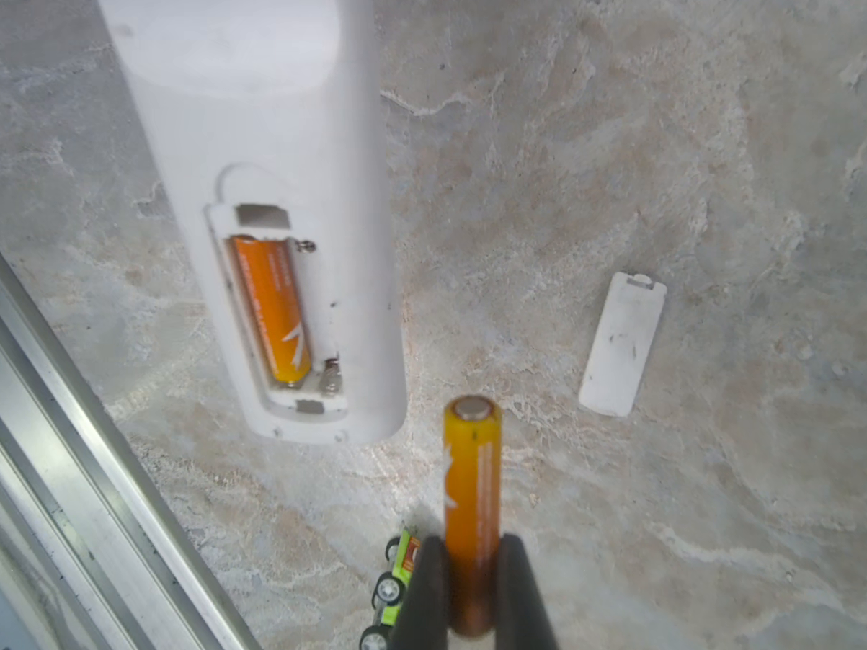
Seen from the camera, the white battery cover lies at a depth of 22 cm.
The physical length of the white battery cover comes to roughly 6 cm.
